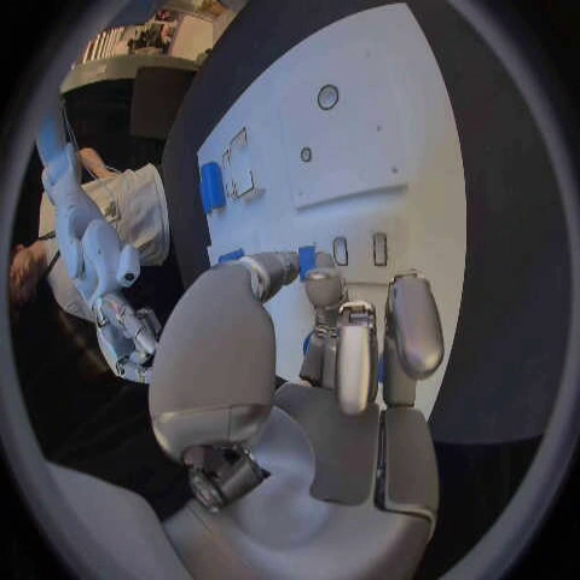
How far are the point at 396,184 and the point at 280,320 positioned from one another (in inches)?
7.91

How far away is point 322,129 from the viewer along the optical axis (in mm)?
124

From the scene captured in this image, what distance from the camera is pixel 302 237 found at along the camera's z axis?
175 millimetres

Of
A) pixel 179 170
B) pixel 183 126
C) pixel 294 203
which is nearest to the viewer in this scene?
pixel 294 203

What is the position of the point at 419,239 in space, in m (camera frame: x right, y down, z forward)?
(0.104, -0.033, 0.109)

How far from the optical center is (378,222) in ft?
0.408

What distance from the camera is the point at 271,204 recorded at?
0.629 ft

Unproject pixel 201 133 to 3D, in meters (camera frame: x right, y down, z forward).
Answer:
(-0.187, -0.261, 0.254)

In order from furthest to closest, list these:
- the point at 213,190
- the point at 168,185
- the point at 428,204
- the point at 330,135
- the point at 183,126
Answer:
1. the point at 168,185
2. the point at 183,126
3. the point at 213,190
4. the point at 330,135
5. the point at 428,204

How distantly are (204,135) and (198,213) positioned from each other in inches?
5.44

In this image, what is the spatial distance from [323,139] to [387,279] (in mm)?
117

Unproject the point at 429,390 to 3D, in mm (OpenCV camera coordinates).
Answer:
(155, 90, 135)

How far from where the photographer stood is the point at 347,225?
5.57 inches

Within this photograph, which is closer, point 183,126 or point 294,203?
point 294,203

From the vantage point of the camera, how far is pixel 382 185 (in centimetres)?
11.1

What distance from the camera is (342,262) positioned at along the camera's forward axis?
15.4 cm

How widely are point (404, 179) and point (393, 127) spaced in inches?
1.41

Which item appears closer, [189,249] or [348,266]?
[348,266]

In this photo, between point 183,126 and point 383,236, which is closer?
point 383,236

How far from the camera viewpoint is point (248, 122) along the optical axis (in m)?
0.175

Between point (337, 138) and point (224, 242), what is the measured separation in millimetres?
223

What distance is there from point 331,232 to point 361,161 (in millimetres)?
60

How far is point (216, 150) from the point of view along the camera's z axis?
0.748ft
